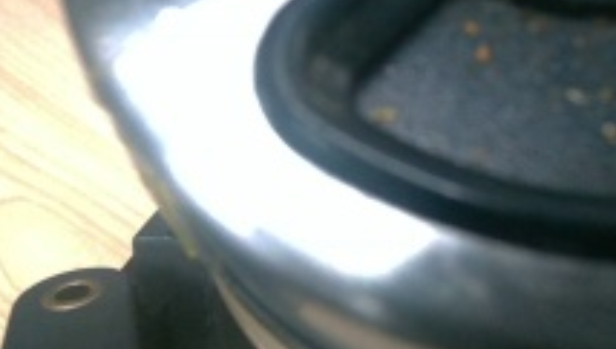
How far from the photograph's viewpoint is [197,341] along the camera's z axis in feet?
0.236

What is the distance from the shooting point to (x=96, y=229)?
7.36 inches

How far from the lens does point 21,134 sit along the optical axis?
208 millimetres

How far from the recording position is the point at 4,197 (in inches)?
7.80

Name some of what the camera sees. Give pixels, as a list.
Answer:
- spice jar (559, 111)

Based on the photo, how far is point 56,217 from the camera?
0.192 meters

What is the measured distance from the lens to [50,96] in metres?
0.214

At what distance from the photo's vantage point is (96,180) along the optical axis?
0.645 feet
